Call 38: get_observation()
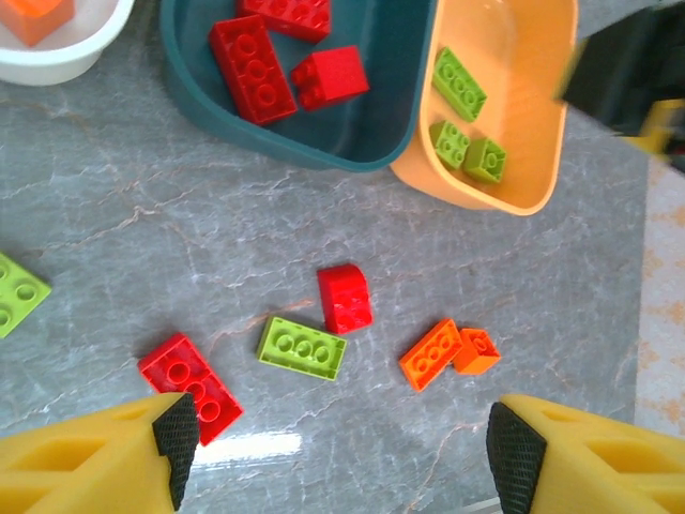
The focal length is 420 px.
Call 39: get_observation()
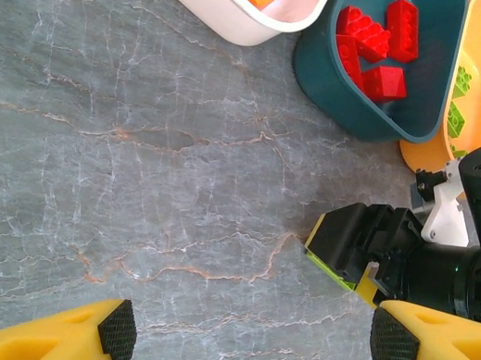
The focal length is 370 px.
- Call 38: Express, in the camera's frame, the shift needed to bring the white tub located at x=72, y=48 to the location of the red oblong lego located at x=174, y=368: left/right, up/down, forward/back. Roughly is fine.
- 2 centimetres right / 16 centimetres down / 7 centimetres forward
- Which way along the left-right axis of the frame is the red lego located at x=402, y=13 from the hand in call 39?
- right
